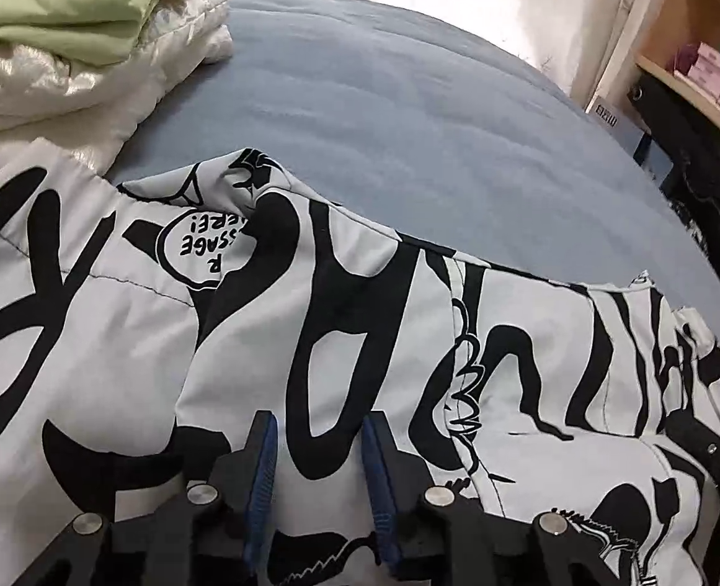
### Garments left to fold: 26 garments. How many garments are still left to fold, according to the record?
There are 26 garments left to fold.

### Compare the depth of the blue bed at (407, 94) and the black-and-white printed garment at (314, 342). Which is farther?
The blue bed

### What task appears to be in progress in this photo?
Handling or folding laundry.

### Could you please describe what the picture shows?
The picture shows a two-jawed gripper above a white fabric item with bold black graphics, lying on a blue-grey padded surface with other fabrics at the upper left.

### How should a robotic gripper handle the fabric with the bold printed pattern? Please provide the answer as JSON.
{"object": "printed fabric", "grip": "gently pinch an edge or a raised fold", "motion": "lift slowly and smoothly", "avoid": "pulling sharply or snagging the seams"}

